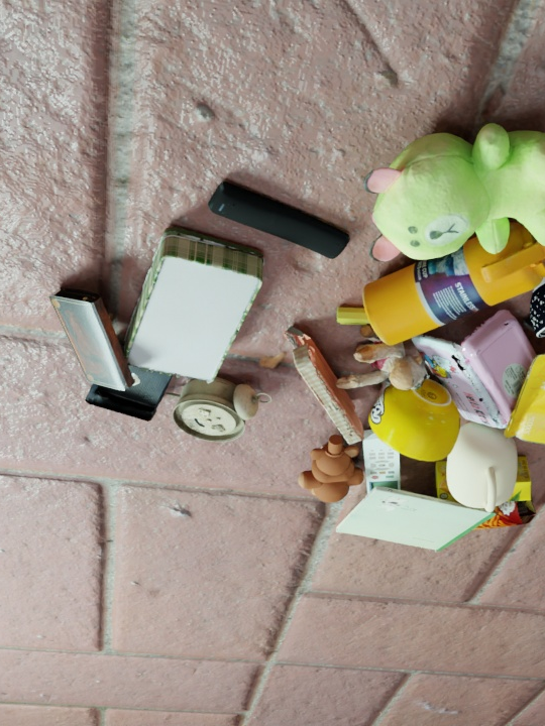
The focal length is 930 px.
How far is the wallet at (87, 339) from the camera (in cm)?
106.0
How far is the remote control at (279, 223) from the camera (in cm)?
97.0
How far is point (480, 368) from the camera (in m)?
1.115
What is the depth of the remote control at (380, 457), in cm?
132.7
